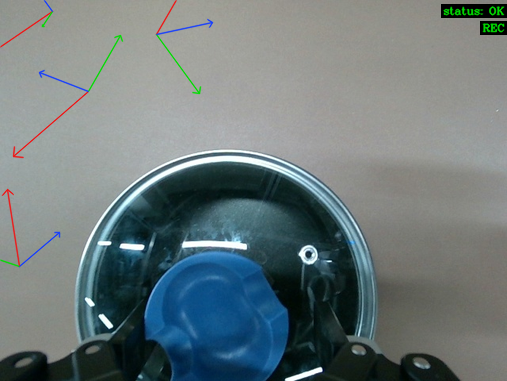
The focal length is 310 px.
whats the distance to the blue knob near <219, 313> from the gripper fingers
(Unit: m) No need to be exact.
About 0.03 m

